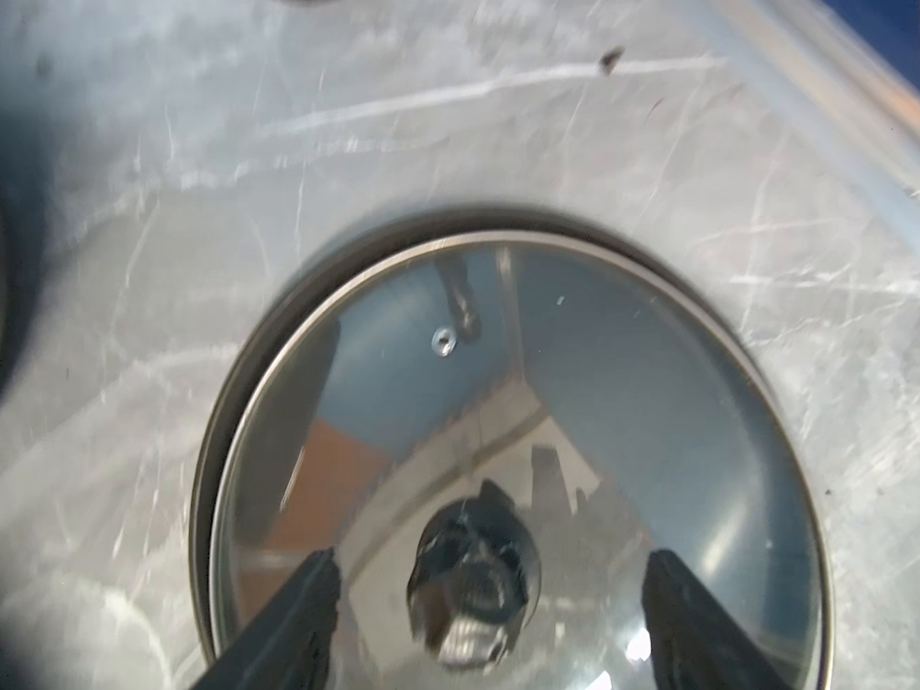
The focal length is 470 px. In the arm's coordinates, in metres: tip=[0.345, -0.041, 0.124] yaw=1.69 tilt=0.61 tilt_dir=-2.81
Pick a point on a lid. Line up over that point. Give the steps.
Lid: at (507, 420)
Where the gripper would land: (528, 472)
Error right in the image ≈ -0.010 m
Error up in the image ≈ 0.020 m
Image right, in the arm's axes = (cos(yaw), sin(yaw)) = (cos(1.69), sin(1.69)) = (-0.119, 0.993)
Image up, in the arm's axes = (-sin(yaw), cos(yaw)) = (-0.993, -0.119)
Move = error right · image right + error up · image up = -0.010 · (-0.119, 0.993) + 0.020 · (-0.993, -0.119) = (-0.019, -0.012) m
Goal = tip + move = (0.345, -0.041) + (-0.019, -0.012) = (0.326, -0.053) m
Distance to move = √((-0.019)² + (-0.012)²) = 0.022 m
Lined up to begin with (within 0.02 m)? 0.022 ≥ 0.02, so no
